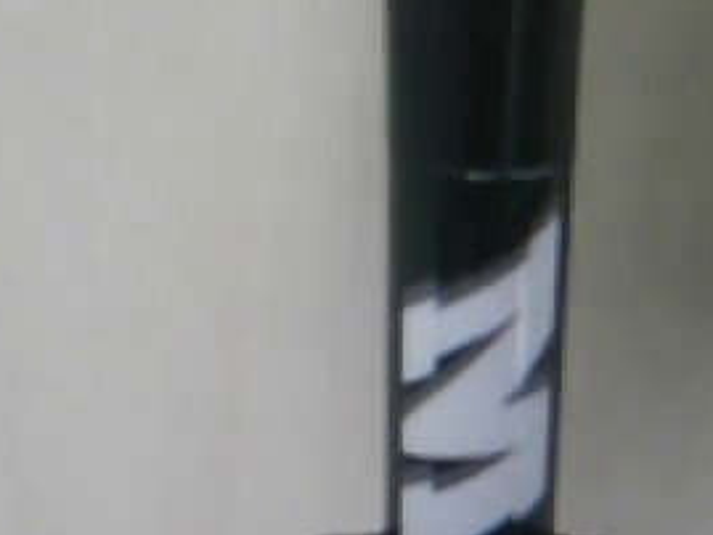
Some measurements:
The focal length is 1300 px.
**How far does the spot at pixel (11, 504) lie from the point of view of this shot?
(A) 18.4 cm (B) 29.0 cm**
(A) 18.4 cm

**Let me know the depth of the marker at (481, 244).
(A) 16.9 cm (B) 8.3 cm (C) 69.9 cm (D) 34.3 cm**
(B) 8.3 cm

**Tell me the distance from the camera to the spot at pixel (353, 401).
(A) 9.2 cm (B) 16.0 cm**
(B) 16.0 cm

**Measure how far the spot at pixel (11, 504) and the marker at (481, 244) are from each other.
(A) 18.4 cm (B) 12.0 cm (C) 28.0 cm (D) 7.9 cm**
(B) 12.0 cm

